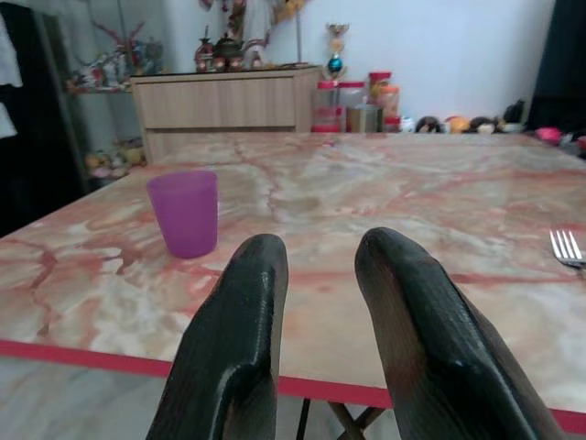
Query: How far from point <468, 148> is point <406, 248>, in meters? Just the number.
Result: 0.806
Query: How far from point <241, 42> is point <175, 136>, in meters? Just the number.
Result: 0.400
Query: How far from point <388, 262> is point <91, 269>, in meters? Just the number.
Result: 0.360
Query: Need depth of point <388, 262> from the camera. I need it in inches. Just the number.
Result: 3.1
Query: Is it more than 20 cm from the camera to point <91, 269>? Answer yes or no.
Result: Yes
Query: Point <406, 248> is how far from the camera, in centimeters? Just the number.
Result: 8.2
